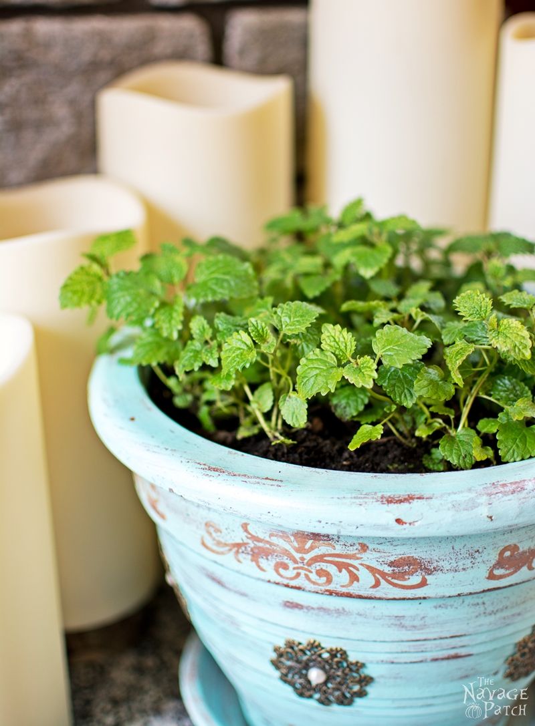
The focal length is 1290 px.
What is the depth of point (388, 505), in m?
0.58
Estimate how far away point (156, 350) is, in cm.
67.9
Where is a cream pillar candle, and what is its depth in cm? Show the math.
Location: (200, 147)
Edges: (98, 97), (291, 192)
Apparent size = sqrt((291 - 98)^2 + (192 - 97)^2) = 215 px
Real size: about 14.4 cm
Distance from the camera = focal length * real size / apparent size = 1290 * 14.4 / 215 = 86.4 cm
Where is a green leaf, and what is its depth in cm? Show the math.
Location: (223, 280)
Edges: (188, 286), (255, 276)
Apparent size = sqrt((255 - 188)^2 + (286 - 276)^2) = 68 px
Real size: about 3.5 cm
Distance from the camera = focal length * real size / apparent size = 1290 * 3.5 / 68 = 66.4 cm
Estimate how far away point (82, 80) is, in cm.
88.8
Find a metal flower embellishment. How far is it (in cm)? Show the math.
Location: (320, 672)
Edges: (275, 655), (367, 691)
Apparent size = sqrt((367 - 275)^2 + (691 - 655)^2) = 99 px
Real size: about 5.0 cm
Distance from the camera = focal length * real size / apparent size = 1290 * 5.0 / 99 = 65.2 cm
